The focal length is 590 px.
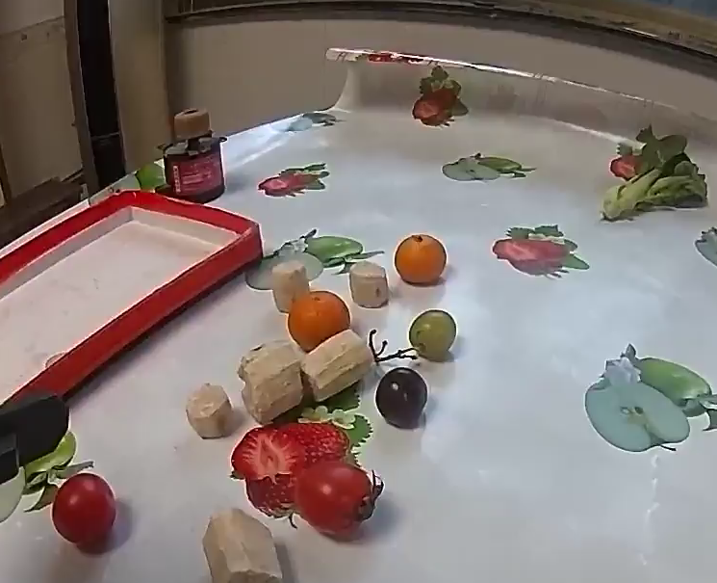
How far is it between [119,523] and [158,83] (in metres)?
2.112

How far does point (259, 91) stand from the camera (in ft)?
6.602

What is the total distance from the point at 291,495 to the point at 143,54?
6.873 feet

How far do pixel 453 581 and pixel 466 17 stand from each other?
59.85 inches

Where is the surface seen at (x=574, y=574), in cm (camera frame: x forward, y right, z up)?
(21.2, 8.7, -11.6)

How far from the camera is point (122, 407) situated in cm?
32.7

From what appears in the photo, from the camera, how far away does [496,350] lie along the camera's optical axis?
344mm

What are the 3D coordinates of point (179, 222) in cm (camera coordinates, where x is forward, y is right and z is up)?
(51.1, -16.0, 6.7)

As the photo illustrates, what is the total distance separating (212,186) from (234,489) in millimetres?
379

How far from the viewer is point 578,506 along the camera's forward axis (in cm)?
24.1

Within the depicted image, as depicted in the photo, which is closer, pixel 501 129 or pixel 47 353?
pixel 47 353

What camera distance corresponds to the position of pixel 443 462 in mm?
272

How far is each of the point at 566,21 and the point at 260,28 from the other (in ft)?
3.445

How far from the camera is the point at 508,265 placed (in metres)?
0.429

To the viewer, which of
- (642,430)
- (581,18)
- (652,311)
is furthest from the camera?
(581,18)

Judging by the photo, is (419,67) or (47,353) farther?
(419,67)

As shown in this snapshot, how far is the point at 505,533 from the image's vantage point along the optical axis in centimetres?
23.4

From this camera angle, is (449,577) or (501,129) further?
(501,129)

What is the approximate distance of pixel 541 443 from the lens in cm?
27.7

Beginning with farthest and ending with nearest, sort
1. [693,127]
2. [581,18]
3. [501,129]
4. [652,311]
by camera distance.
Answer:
1. [581,18]
2. [501,129]
3. [693,127]
4. [652,311]

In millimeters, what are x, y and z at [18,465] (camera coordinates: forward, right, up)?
(139, -96, -38)

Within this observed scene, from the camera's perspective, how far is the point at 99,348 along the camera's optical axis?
0.346 meters

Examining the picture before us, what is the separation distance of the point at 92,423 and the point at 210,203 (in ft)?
1.002
